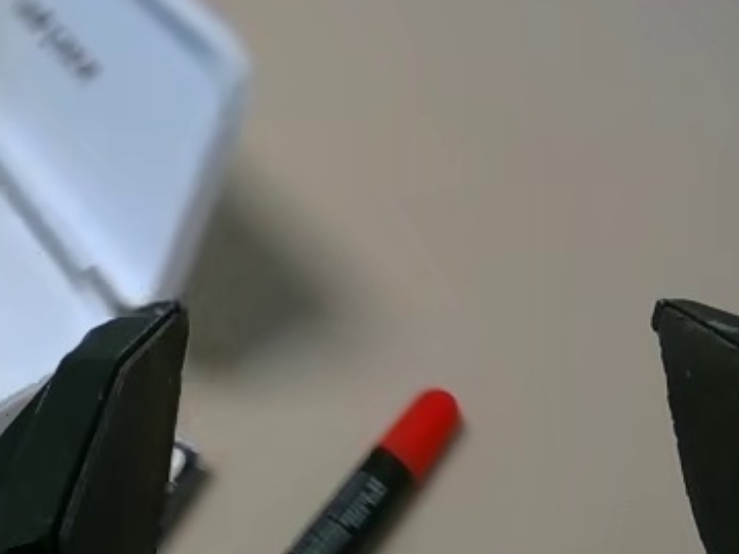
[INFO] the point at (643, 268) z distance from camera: 31.8 cm
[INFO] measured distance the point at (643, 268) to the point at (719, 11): 20.3 cm
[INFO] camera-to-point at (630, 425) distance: 27.4 cm
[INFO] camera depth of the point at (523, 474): 26.0 cm
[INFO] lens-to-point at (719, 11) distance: 44.0 cm
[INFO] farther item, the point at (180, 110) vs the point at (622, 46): the point at (622, 46)
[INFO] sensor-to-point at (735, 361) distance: 9.8 cm
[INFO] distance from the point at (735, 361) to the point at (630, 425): 18.7 cm
